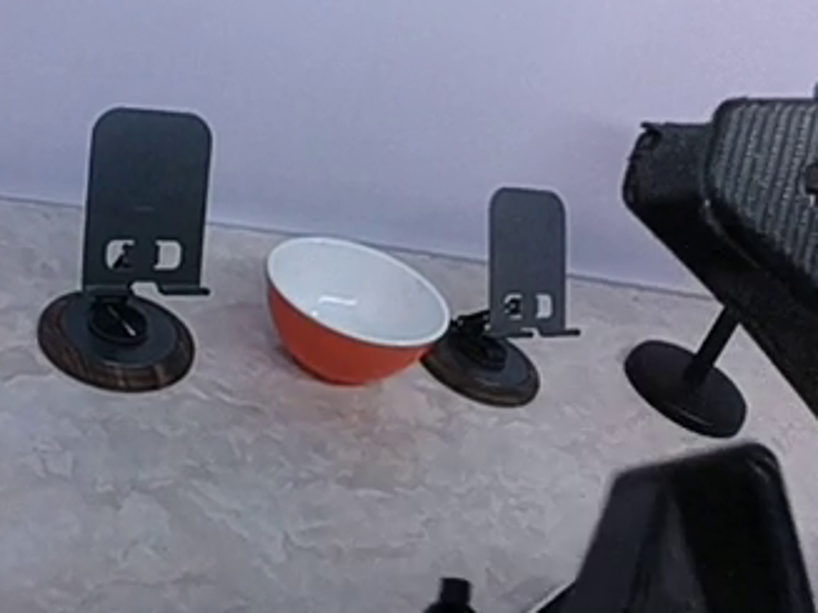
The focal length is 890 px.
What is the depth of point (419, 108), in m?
0.701
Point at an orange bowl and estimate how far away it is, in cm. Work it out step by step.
Pixel: (338, 291)
Edge pixels: (269, 274), (424, 351)
Span in pixels = √((424 - 269)² + (351 - 274)²) = 173 px
Physical span ≈ 10.9 cm
Distance = focal length · physical span / span in pixels = 890 · 10.9 / 173 = 56.1 cm
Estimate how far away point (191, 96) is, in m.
0.640
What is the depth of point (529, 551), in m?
0.470
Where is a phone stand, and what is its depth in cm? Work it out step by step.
Pixel: (111, 339)
Edge pixels: (105, 389), (166, 113)
Span in pixels = √((166 - 105)² + (389 - 113)²) = 283 px
Physical span ≈ 15.3 cm
Distance = focal length · physical span / span in pixels = 890 · 15.3 / 283 = 48.1 cm
